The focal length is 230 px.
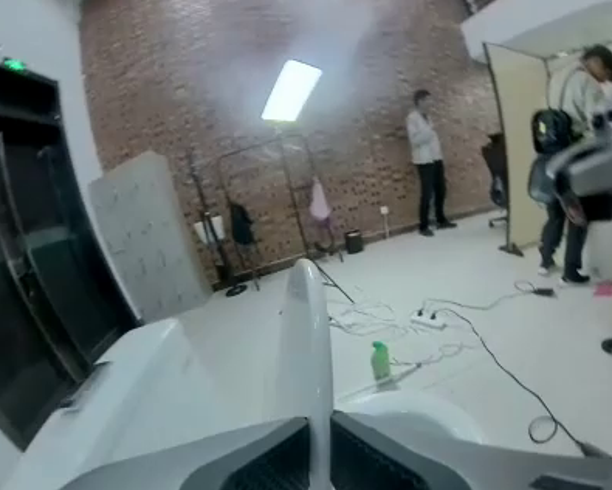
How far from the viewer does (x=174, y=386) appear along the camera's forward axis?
268mm

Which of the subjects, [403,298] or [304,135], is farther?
[304,135]

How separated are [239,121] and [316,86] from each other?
1.021 m

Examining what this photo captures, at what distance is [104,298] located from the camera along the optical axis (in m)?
2.260

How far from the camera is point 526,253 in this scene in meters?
1.610

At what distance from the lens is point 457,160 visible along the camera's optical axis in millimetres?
3100

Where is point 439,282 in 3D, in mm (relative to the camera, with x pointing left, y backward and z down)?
(-1008, -1604, 255)

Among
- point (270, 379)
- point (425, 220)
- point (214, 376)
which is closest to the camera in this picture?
point (270, 379)

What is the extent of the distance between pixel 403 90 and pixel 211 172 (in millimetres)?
2675

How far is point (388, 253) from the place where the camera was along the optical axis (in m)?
2.565

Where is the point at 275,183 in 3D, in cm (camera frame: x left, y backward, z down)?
(37.6, -290.2, -75.3)

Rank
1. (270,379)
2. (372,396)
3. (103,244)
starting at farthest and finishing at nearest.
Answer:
(103,244), (270,379), (372,396)

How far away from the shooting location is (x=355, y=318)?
4.825ft

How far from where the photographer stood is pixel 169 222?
244.2cm

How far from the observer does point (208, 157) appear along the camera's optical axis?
275.3 centimetres

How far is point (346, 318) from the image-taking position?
1.499m

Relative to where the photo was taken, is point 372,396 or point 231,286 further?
point 231,286

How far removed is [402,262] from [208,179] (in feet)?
7.896

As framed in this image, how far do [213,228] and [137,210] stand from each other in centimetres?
88.9

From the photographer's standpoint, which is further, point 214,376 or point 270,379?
point 214,376

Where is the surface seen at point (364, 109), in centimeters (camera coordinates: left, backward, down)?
(-71.8, -285.1, -174.9)

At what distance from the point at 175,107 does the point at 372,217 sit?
9.337ft

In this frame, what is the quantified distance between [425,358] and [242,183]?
8.745 feet
